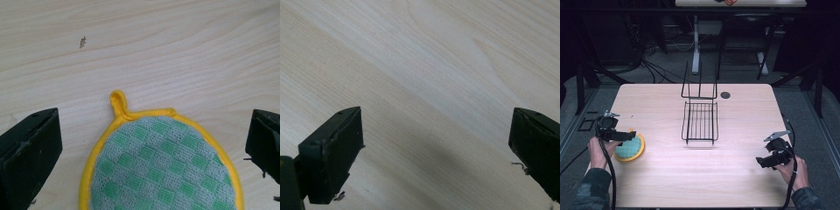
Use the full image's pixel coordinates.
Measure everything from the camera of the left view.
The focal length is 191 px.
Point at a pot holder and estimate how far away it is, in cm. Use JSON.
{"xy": [161, 171], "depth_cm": 13.7}
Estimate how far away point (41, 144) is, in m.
0.073
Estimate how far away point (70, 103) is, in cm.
18.6
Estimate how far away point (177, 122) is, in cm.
15.1
